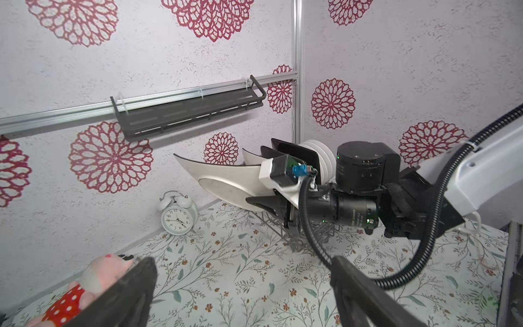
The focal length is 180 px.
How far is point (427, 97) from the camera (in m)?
0.579
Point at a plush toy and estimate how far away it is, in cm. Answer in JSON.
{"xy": [108, 268], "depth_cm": 45.7}
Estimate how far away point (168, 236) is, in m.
0.631
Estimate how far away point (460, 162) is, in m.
0.220
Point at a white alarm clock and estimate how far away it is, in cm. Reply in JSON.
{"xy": [178, 209], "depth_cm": 57.9}
